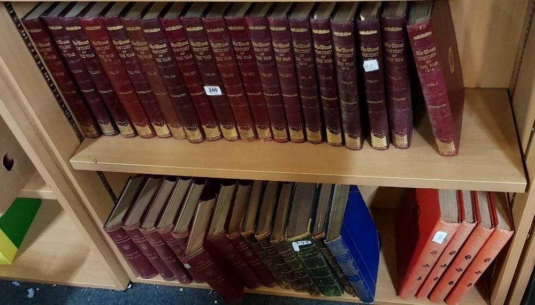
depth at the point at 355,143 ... 1.57 metres
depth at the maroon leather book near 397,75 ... 1.41 metres
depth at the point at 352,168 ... 1.55 metres
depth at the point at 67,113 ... 1.69 metres
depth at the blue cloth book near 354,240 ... 1.74 metres
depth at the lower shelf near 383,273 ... 1.95 metres
